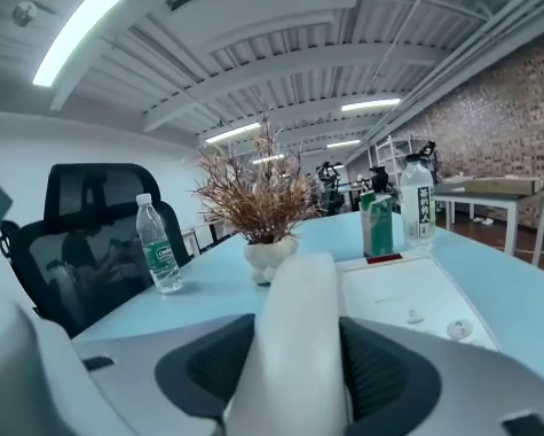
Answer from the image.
Prompt: Is pixel 419,140 nearer to the camera than pixel 159,99, or the other way round? Tell me briefly.
Response: Pixel 159,99 sits closer.

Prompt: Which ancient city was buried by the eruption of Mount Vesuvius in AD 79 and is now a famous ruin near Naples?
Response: Pompeii

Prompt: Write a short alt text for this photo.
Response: A gripper's view of a light blue table with bottles, a vase of dried plants and a green container in a large room.

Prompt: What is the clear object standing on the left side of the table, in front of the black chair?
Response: A plastic water bottle

Prompt: Which has the lower depth value, pixel 375,231 or the point at 297,360? Tell me briefly.
Response: The point at 297,360, by the look of it.

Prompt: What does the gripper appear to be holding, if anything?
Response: It appears to be holding a smooth white object between its dark finger pads.

